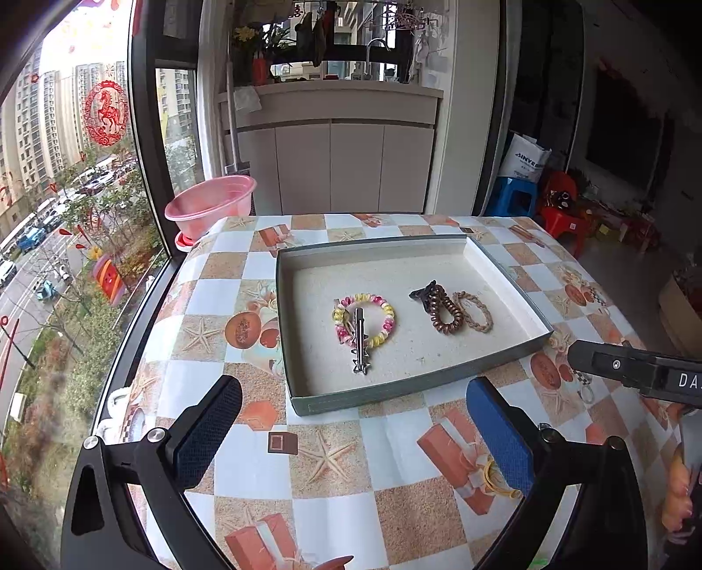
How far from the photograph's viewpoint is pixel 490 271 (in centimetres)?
35.4

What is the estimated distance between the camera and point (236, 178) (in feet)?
3.351

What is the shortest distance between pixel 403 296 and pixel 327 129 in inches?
49.62

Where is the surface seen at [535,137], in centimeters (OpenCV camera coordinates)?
(134.8, -121.0, 140.8)

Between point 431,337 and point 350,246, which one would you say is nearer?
point 431,337

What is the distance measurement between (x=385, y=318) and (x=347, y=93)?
1.317 m

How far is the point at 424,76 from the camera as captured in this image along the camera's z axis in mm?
1242

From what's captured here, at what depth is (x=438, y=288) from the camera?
0.300 metres

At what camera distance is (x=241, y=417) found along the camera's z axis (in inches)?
8.09

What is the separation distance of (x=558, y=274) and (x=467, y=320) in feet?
0.866

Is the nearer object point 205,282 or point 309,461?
point 309,461

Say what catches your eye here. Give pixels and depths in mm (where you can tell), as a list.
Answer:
- shallow grey-green tray (306, 401): 197 mm
- tabletop (333, 473): 182 mm
- brown spiral hair tie (441, 311)
- silver hair clip (360, 342): 257 mm
- tan braided hair tie (475, 311)
- tall window (66, 175)

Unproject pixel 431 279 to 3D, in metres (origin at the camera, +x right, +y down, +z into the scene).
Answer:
(0.104, -0.028, 0.356)

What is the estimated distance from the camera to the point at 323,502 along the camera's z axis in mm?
162

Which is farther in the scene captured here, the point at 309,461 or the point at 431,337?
the point at 431,337

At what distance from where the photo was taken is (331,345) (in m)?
0.271

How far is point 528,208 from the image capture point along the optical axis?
58.82 inches

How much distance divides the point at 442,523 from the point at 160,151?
1.287 m
